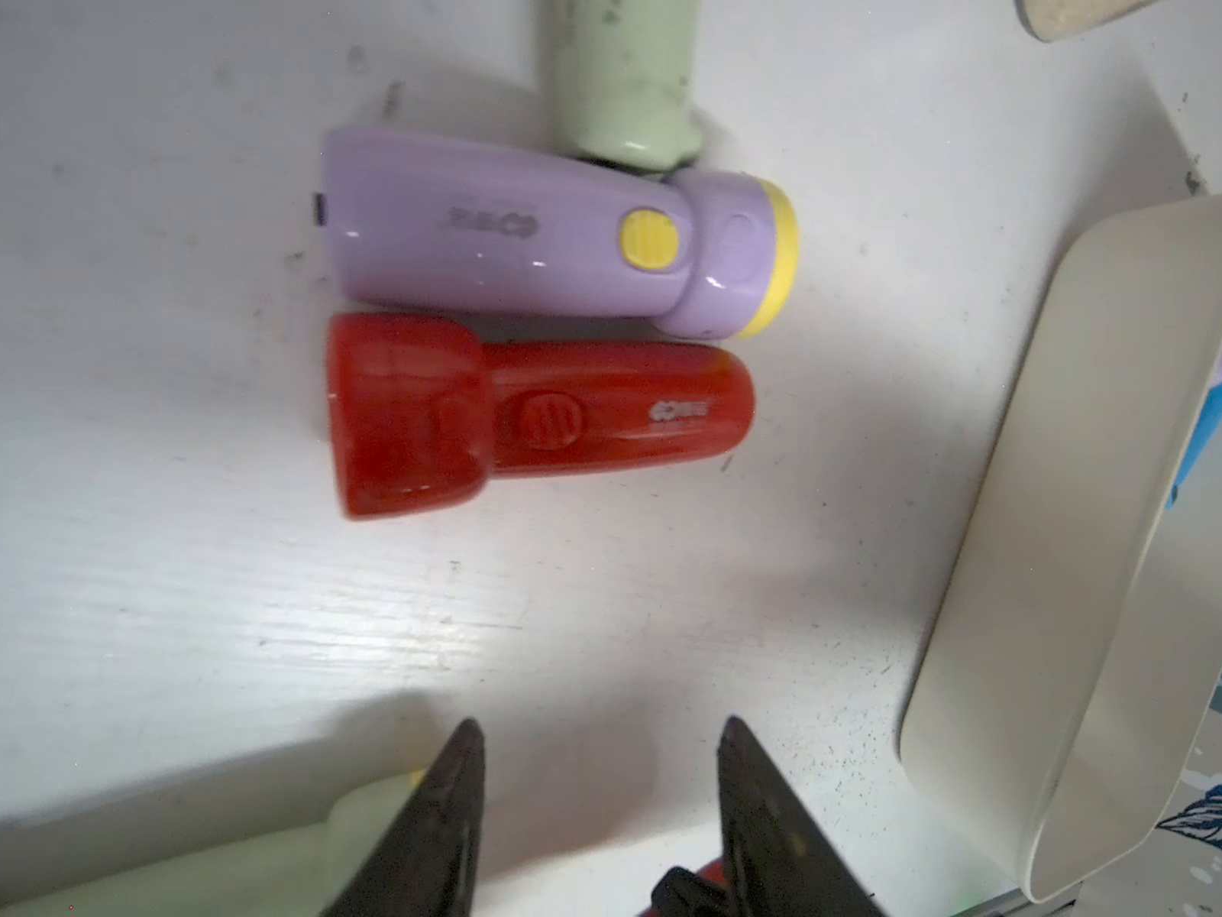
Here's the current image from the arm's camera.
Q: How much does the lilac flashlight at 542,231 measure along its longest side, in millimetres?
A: Roughly 111 mm.
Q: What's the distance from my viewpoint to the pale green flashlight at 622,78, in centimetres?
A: Depth: 12.4 cm.
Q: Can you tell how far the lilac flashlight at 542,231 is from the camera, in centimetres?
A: Looks like 11.7 cm.
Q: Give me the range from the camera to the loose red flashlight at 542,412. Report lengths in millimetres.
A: It's 124 mm away.
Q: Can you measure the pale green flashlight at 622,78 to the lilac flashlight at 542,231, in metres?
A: About 0.042 m.
